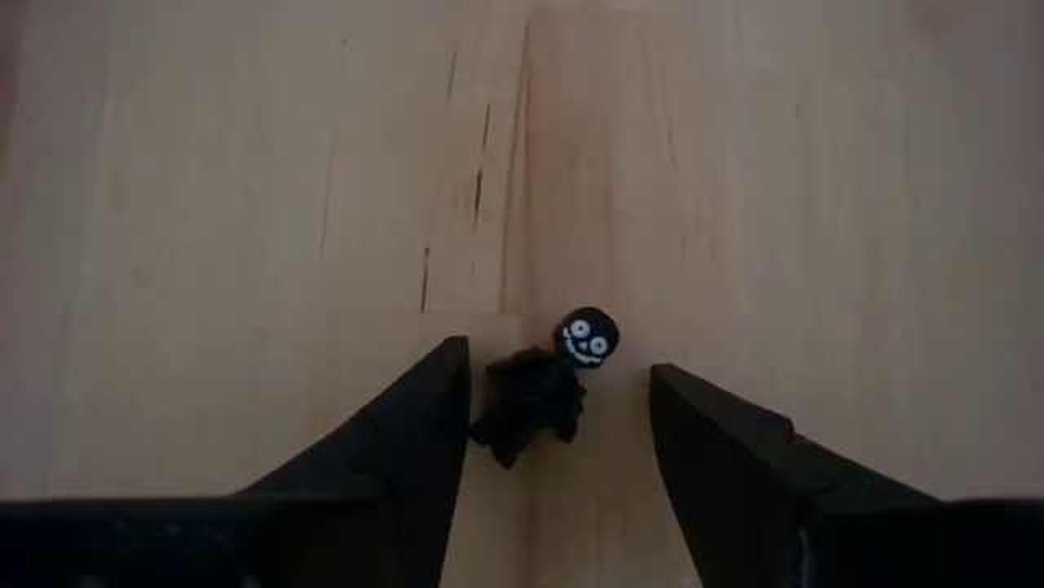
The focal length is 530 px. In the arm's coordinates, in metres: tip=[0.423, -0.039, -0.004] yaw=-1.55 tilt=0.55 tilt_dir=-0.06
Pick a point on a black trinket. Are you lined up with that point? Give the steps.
Black trinket: pixel (547, 392)
Spot straight below the gripper: (575, 390)
Error right in the image ≈ -0.007 m
Error up in the image ≈ 0.000 m
Image right, in the arm's axes = (cos(yaw), sin(yaw)) = (cos(-1.55), sin(-1.55)) = (0.021, -1.000)
Image up, in the arm's axes = (-sin(yaw), cos(yaw)) = (1.000, 0.021)
Move = error right × image right + error up × image up = -0.007 × (0.021, -1.000) + 0.000 × (1.000, 0.021) = (0.000, 0.007) m
Goal = tip + move = (0.423, -0.039) + (0.000, 0.007) = (0.423, -0.032) m
Distance to move = √(0.000² + 0.007²) = 0.007 m
Lined up (within 0.02 m)? 0.007 < 0.02, so yes
